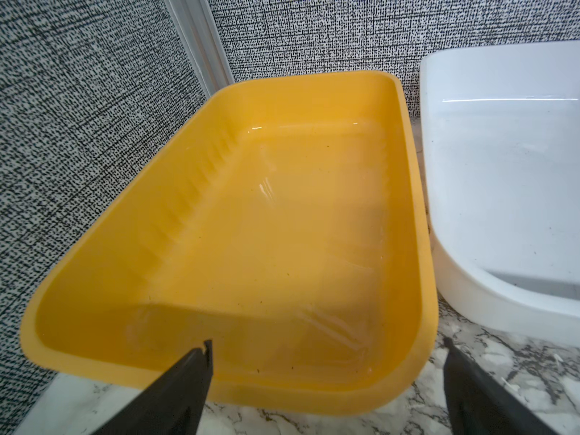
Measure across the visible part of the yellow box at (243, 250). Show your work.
True span ≈ 23.7 cm
Edges: (57, 265), (428, 236)
Span in the image = √((428 − 57)² + (265 − 236)²) = 372 px
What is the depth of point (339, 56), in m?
0.40
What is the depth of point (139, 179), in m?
0.21
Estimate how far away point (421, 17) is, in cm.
35.0
